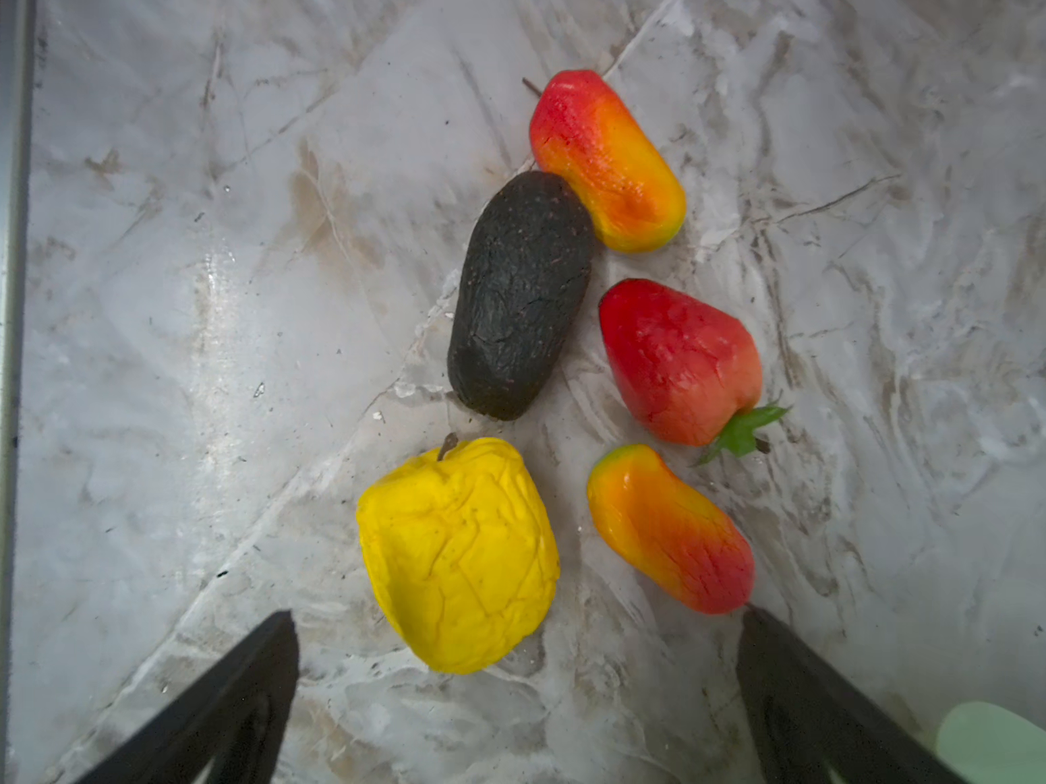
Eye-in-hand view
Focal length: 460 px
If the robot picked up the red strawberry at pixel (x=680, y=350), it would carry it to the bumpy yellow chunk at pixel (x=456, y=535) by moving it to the left in the frame.
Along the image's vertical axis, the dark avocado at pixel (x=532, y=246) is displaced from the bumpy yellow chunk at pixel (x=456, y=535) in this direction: up.
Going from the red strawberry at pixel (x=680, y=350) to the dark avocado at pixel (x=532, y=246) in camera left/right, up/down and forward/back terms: 0.058 m to the left, 0.034 m up and 0.015 m back.
